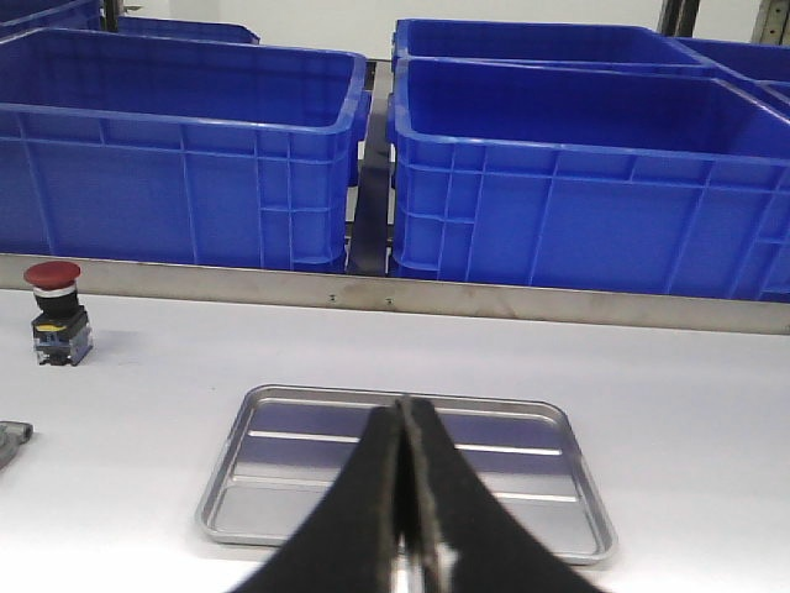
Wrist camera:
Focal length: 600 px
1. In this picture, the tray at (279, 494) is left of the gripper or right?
left
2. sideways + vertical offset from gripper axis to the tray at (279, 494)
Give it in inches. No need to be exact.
left 3 in, down 7 in
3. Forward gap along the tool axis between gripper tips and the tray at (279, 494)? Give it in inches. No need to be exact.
7 in
